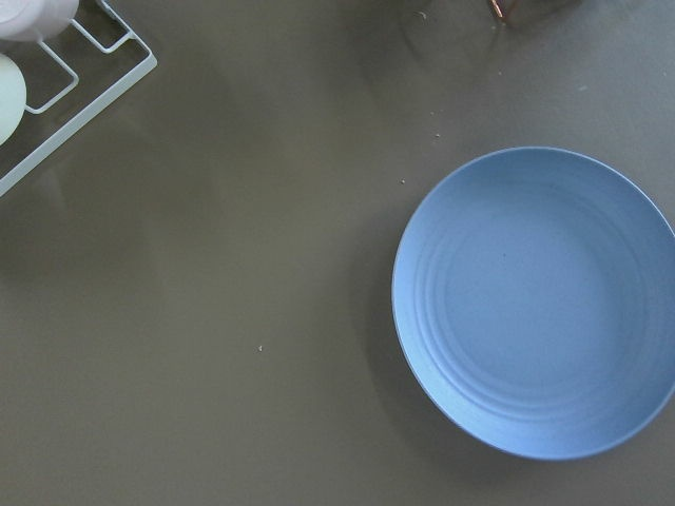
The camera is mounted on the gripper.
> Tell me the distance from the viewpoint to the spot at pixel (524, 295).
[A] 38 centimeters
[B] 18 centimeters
[A] 38 centimeters
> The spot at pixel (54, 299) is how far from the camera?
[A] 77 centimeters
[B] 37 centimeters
[B] 37 centimeters
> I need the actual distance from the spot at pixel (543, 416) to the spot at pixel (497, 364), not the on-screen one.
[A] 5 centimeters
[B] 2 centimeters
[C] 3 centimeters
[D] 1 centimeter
[A] 5 centimeters
